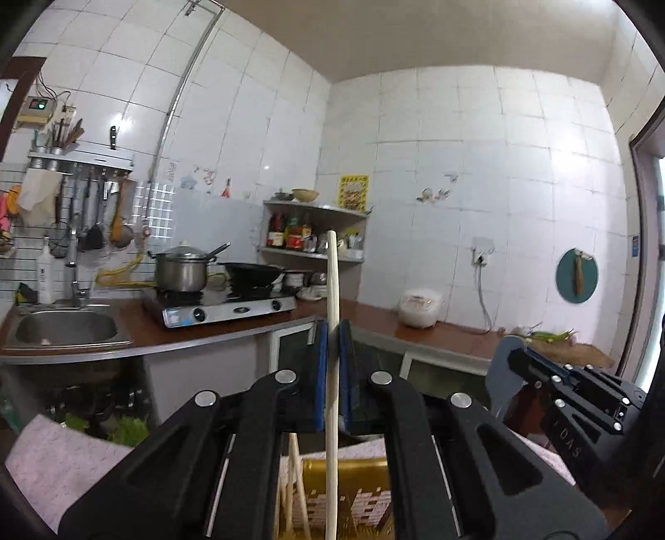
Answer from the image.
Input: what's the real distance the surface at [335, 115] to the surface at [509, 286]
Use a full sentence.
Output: The segment joining the surface at [335, 115] and the surface at [509, 286] has a length of 1.97 metres.
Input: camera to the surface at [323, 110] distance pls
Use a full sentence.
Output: Seen from the camera, the surface at [323, 110] lies at a depth of 2.06 metres.
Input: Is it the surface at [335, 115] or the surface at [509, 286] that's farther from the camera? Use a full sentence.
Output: Of the two, the surface at [335, 115] and the surface at [509, 286], the farther is the surface at [335, 115].
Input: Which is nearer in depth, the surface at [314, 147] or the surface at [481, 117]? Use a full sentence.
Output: Of the surface at [314, 147] and the surface at [481, 117], the one in front from the camera's view is the surface at [481, 117].
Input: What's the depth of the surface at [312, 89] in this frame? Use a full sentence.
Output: The distance from the camera to the surface at [312, 89] is 1.88 metres.
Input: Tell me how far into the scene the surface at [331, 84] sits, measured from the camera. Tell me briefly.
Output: The surface at [331, 84] sits 2.07 metres from the camera.
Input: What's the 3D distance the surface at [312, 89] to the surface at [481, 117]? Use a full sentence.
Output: The distance of the surface at [312, 89] from the surface at [481, 117] is about 1.42 metres.
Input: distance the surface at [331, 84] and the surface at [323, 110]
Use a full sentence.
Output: The straight-line distance between the surface at [331, 84] and the surface at [323, 110] is 0.36 metres.
